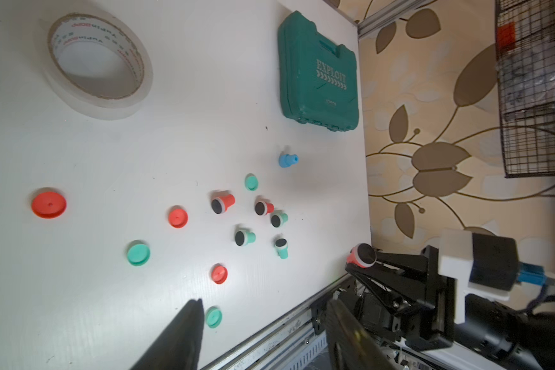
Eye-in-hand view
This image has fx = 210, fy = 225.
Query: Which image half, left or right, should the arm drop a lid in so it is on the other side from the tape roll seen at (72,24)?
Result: right
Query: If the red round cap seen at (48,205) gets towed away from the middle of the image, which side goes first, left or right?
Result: left
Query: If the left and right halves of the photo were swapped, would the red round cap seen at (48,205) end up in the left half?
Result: no
